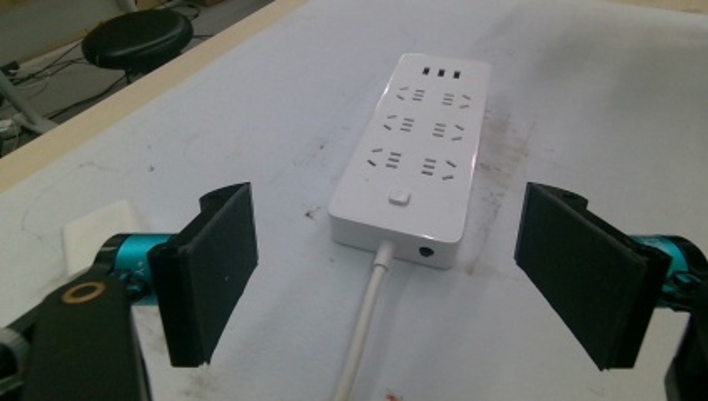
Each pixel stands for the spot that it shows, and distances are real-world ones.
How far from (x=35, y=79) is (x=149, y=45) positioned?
1300 millimetres

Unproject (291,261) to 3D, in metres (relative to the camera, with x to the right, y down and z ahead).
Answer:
(-0.042, 0.041, 0.244)

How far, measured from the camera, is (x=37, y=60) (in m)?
1.93

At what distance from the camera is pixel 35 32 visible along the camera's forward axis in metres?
1.37

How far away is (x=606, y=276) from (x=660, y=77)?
409 millimetres

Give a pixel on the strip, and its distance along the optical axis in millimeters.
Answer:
(413, 154), 263 millimeters

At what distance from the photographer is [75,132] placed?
38.2 cm

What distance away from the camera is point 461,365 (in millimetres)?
195

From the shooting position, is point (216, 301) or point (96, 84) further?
point (96, 84)

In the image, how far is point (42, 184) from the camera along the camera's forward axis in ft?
1.01

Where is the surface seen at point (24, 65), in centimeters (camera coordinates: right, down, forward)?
(-174.2, -71.1, 190.2)

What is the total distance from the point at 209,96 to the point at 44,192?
0.560 ft

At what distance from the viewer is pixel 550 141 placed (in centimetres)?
30.8

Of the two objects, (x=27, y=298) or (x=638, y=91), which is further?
(x=638, y=91)

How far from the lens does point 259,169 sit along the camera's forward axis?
1.000ft

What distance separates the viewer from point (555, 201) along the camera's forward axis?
0.293 feet

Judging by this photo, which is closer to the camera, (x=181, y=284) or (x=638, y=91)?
(x=181, y=284)

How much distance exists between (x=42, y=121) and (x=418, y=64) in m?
1.66
